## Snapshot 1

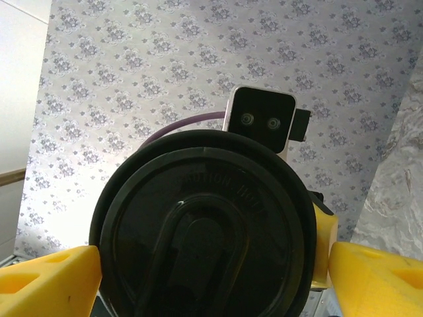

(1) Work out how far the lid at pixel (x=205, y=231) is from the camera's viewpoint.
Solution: 9.4 centimeters.
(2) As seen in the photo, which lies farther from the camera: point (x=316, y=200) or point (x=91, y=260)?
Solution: Point (x=316, y=200).
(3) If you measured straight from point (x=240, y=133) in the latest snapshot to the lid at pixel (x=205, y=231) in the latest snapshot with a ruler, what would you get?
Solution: 10.4 centimeters.
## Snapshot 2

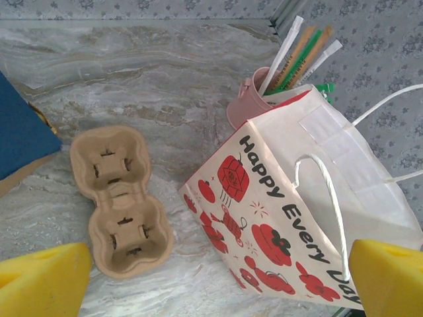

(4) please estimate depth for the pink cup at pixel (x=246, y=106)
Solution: 50.3 centimeters.
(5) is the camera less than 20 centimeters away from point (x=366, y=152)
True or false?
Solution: False.
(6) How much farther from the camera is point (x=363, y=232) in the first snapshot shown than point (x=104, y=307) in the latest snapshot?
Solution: 26.7 centimeters.
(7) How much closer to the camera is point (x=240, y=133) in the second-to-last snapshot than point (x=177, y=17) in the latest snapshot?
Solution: 43.8 centimeters.
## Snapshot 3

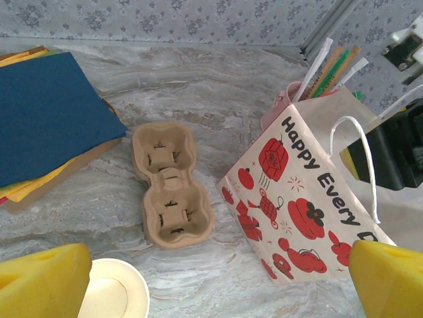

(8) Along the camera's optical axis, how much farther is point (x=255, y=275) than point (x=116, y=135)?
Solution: 6.0 centimeters.
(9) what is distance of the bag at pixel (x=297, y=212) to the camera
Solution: 33.1 centimeters.
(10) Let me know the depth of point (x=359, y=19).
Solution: 72.9 centimeters.
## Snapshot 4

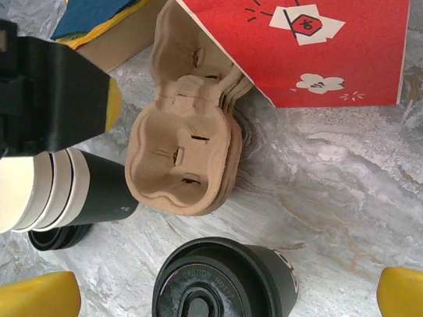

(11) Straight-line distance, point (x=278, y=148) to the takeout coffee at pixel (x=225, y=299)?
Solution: 16.7 centimeters.
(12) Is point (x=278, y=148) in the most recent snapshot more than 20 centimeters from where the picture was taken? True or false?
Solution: True.
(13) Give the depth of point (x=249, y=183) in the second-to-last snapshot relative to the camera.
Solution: 40.7 centimeters.
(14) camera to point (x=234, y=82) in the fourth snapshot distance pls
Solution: 26.4 centimeters.
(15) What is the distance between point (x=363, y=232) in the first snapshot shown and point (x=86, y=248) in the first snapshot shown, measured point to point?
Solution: 69.4 centimeters.
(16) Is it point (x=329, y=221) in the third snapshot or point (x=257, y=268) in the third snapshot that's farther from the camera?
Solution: Point (x=257, y=268) in the third snapshot.
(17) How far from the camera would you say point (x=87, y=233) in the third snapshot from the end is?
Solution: 38.1 centimeters.
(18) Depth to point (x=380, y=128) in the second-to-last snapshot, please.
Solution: 21.7 centimeters.
